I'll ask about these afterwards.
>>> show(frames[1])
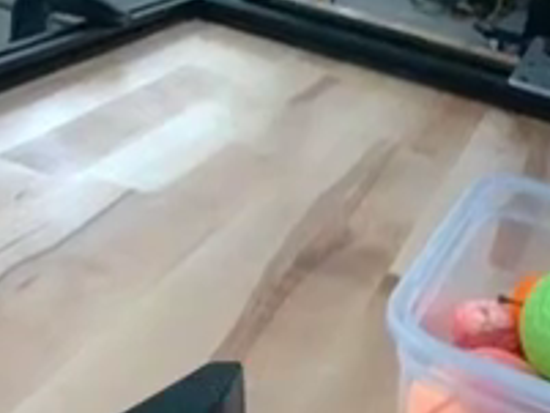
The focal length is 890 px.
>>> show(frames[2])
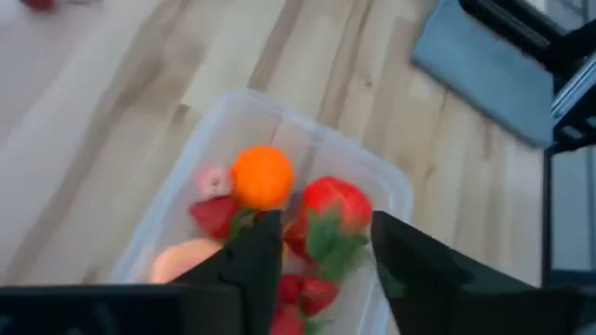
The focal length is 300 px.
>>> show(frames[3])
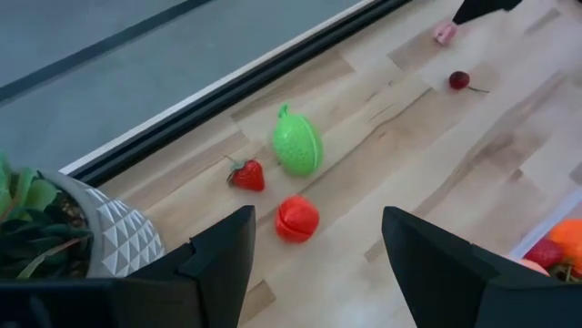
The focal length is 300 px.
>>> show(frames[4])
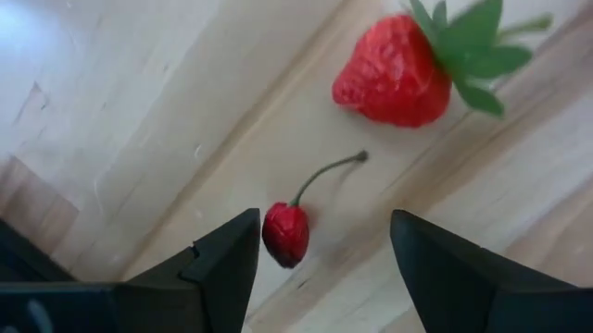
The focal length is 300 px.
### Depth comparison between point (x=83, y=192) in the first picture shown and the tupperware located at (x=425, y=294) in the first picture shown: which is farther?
Point (x=83, y=192) in the first picture shown.

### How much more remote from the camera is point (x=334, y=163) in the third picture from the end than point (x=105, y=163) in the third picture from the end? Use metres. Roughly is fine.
About 0.07m.

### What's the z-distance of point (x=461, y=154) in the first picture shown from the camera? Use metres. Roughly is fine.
About 0.59m.

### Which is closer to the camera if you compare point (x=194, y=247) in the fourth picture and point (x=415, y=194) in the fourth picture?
Point (x=194, y=247) in the fourth picture.

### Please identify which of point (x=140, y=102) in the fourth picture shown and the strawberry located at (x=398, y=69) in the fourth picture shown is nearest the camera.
The strawberry located at (x=398, y=69) in the fourth picture shown.

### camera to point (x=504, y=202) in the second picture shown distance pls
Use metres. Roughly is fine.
About 0.37m.

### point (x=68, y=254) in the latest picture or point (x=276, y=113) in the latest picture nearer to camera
Point (x=276, y=113) in the latest picture.

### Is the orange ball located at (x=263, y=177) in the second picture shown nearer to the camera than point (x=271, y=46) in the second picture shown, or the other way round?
The orange ball located at (x=263, y=177) in the second picture shown.

